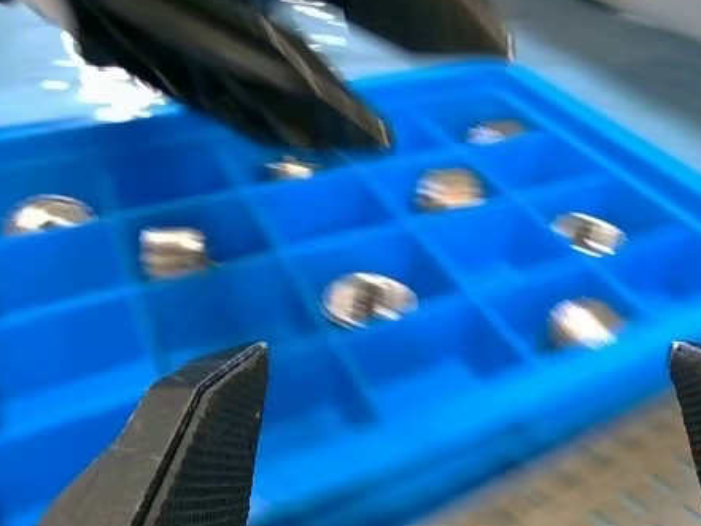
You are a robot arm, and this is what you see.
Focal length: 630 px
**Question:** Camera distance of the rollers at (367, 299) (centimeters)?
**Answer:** The depth is 23.3 cm.

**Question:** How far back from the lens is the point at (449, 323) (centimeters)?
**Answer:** It's 21.1 cm away.

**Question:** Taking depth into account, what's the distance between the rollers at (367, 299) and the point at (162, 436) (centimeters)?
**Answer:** I get 16.5 cm.

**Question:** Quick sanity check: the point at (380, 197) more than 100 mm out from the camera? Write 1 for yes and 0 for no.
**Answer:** 1

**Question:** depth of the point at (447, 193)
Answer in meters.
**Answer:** 0.280 m.

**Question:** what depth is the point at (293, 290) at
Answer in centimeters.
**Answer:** About 22.8 cm.

